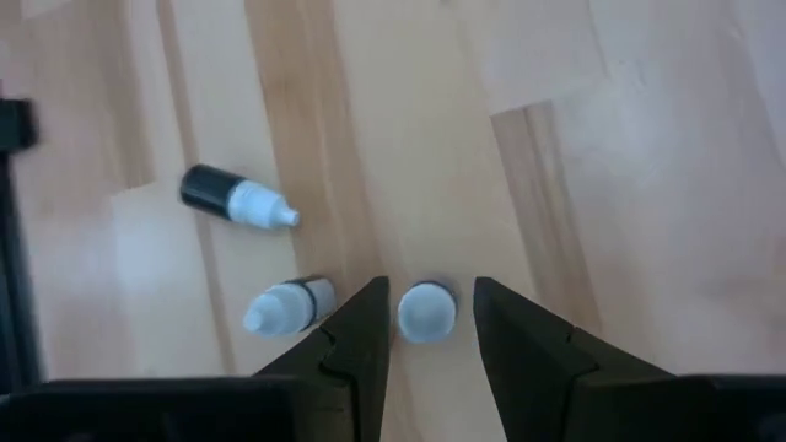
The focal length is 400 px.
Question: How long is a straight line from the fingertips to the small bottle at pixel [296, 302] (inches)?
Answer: It's 2.0 inches.

